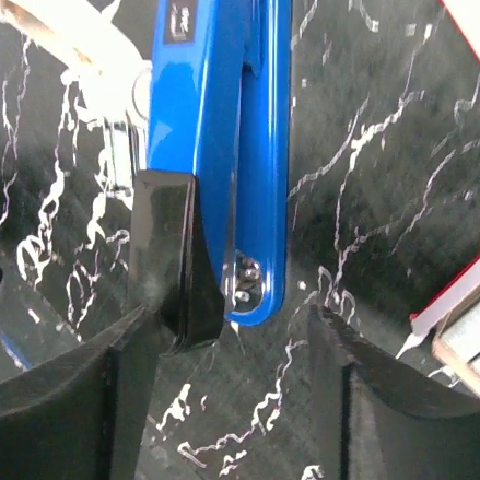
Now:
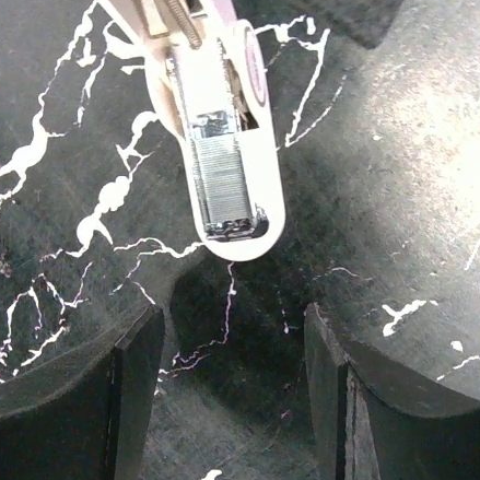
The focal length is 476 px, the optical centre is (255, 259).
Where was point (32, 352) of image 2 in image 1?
[82, 311]
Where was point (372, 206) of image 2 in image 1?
hidden
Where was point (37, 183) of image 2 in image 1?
[64, 204]
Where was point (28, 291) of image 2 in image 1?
[73, 272]
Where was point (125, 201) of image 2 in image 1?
[105, 209]
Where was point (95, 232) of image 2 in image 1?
[95, 231]
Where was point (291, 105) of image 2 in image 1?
hidden
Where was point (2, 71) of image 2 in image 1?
[36, 140]
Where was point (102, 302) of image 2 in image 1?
[107, 275]
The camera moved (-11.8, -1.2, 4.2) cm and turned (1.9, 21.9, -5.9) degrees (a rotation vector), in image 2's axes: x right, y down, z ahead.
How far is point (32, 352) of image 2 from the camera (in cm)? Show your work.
In image 1: (82, 311)
Lens distortion: small
Without the rotation = (82, 311) rotated by (-1.9, -21.9, 5.9) degrees = (-180, 309)
Parallax in x = -180 - 32 = -212 px
Pixels from centre = -180 - 255 = -435 px
Depth = (focal length × move right - pixels from centre × move ahead) / parallax = (476 × (-11.8) - (-435) × 4.2) / (-212) = (-5616.8 - (-1827)) / (-212) = -3789.8 / (-212) = 17.9 cm
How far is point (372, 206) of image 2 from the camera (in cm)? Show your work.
In image 1: hidden, so can't triangulate
Depth by eye ≈ 14.2 cm
